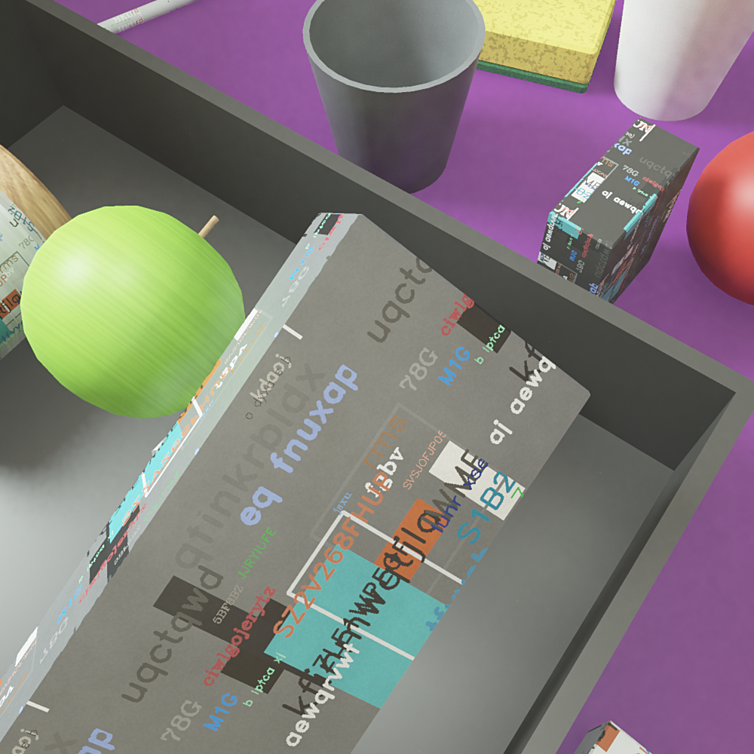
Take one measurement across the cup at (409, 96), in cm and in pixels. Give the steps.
Actual span ≈ 6.9 cm
Edges: (320, 96), (467, 96)
Span in the image = 467 - 320 = 147 px
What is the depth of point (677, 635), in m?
0.32
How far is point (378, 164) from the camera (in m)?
0.40
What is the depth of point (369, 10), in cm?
40.3
